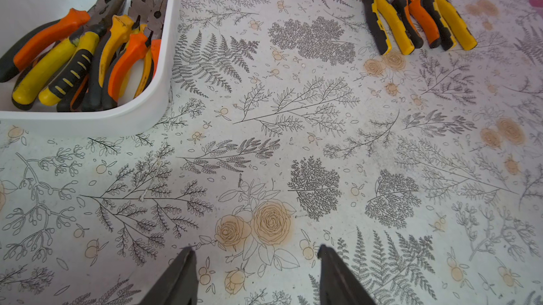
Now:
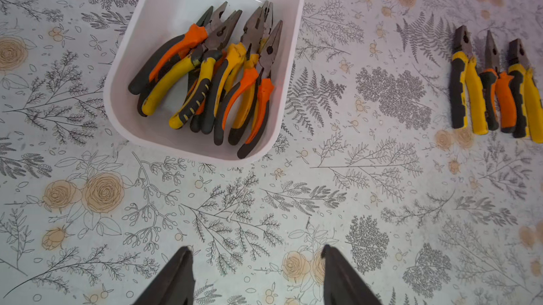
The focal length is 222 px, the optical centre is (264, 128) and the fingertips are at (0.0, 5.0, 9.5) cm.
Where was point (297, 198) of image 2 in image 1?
[223, 157]
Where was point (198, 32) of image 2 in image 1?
[77, 15]
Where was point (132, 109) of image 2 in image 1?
[4, 101]
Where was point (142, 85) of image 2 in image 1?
[6, 70]
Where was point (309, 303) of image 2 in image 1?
[257, 270]
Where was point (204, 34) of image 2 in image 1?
[86, 17]
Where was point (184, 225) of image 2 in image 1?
[85, 218]
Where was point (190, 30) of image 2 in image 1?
[68, 15]
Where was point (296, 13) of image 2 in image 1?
out of view
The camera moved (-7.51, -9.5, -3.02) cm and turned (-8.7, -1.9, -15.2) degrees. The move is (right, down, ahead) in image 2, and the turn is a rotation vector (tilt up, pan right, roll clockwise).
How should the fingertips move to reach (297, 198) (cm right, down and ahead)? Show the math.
Same point in image 1: (223, 157)
Lens distortion: small
Without the rotation = (223, 157) rotated by (8.7, 1.9, 15.2) degrees = (229, 113)
Parallax in y = 113 − 198 = -85 px
Pixels from centre = 113 − 128 = -15 px
Depth = (focal length × move down − pixels from centre × move ahead) / parallax = (222 × (-9.5) − (-15) × (-3.02)) / (-85) = (-2109 − 45.3) / (-85) = -2154.3 / (-85) = 25.3 cm
Right of the camera ≈ 3.7 cm
Down from the camera ≈ 7.5 cm
Offset = (right, down, depth) − fingertips = (3.7, 7.5, 25.3) − (0.0, 5.0, 9.5) = (3.7, 2.5, 15.8) cm
Is that point where the fingertips would close? no
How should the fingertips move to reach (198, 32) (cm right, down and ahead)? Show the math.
Same point in image 1: (77, 15)
Lens distortion: small
Without the rotation = (77, 15) rotated by (8.7, 1.9, 15.2) degrees = (112, -78)
Parallax in y = -78 − 32 = -110 px
Pixels from centre = -78 − 128 = -206 px
Depth = (focal length × move down − pixels from centre × move ahead) / parallax = (222 × (-9.5) − (-206) × (-3.02)) / (-110) = (-2109 − 622.12) / (-110) = -2731.12 / (-110) = 24.8 cm
Right of the camera ≈ -7.4 cm
Down from the camera ≈ -10.2 cm
Offset = (right, down, depth) − fingertips = (-7.4, -10.2, 24.8) − (0.0, 5.0, 9.5) = (-7.4, -15.2, 15.3) cm
Is that point where the fingertips would close? no
